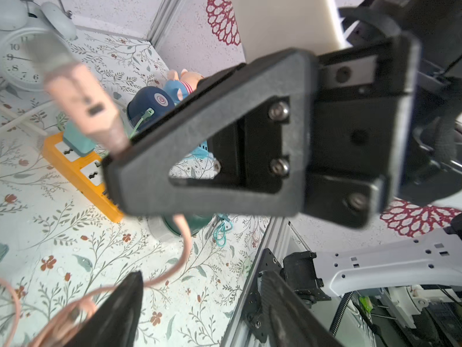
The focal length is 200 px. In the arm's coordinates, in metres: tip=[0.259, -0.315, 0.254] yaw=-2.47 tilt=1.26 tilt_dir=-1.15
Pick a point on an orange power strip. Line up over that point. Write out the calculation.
Orange power strip: at (82, 169)
Where the gripper would land: (87, 321)
Error right in the image ≈ -0.076 m
Error up in the image ≈ 0.169 m
Image right, in the arm's axes = (cos(yaw), sin(yaw)) = (cos(-2.47), sin(-2.47)) = (-0.783, -0.622)
Image up, in the arm's axes = (-sin(yaw), cos(yaw)) = (0.622, -0.783)
Move = error right × image right + error up × image up = -0.076 × (-0.783, -0.622) + 0.169 × (0.622, -0.783) = (0.165, -0.085) m
New position = tip + move = (0.259, -0.315) + (0.165, -0.085) = (0.424, -0.400) m
Length of the move = √(0.165² + (-0.085)²) = 0.186 m
Lined up to begin with (within 0.02 m)? 0.186 ≥ 0.02, so no
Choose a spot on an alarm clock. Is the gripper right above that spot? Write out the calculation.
Alarm clock: at (8, 21)
Where the gripper would land: (87, 321)
Error right in the image ≈ -0.210 m
Error up in the image ≈ 0.254 m
Image right, in the arm's axes = (cos(yaw), sin(yaw)) = (cos(-2.47), sin(-2.47)) = (-0.783, -0.622)
Image up, in the arm's axes = (-sin(yaw), cos(yaw)) = (0.622, -0.783)
Move = error right × image right + error up × image up = -0.210 × (-0.783, -0.622) + 0.254 × (0.622, -0.783) = (0.322, -0.068) m
New position = tip + move = (0.259, -0.315) + (0.322, -0.068) = (0.581, -0.383) m
Length of the move = √(0.322² + (-0.068)²) = 0.329 m
Lined up (within 0.02 m)? 0.329 ≥ 0.02, so no
